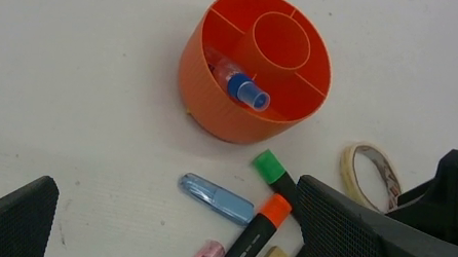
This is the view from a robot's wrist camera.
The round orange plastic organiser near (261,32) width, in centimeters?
16.4 centimeters.
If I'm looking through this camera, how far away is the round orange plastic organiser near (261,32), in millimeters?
401 millimeters.
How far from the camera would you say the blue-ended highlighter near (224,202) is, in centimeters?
41.9 centimeters.
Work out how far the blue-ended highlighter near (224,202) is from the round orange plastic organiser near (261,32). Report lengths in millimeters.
177 millimeters.
